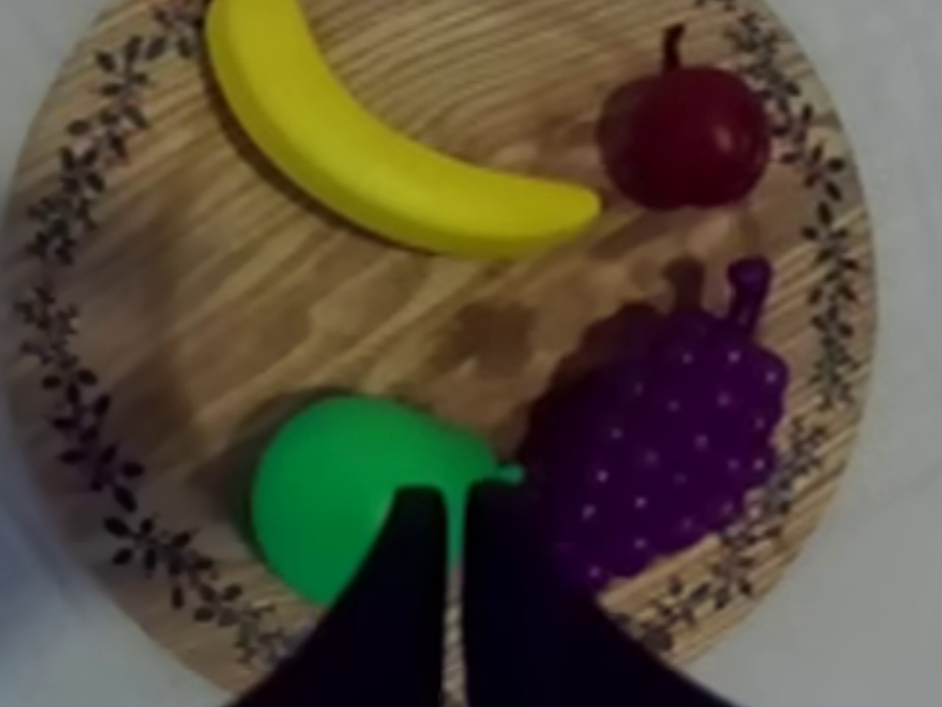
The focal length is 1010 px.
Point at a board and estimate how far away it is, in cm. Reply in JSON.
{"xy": [204, 290], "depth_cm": 34.1}
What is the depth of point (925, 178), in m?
0.410
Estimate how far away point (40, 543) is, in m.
0.332
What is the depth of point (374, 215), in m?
0.324
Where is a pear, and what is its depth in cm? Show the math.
Pixel: (332, 496)
Edge pixels: (298, 594), (425, 415)
Apparent span = sqrt((425 - 298)^2 + (594 - 415)^2) = 219 px
Physical span: about 6.9 cm
Depth = focal length * physical span / apparent span = 1010 * 6.9 / 219 = 31.8 cm
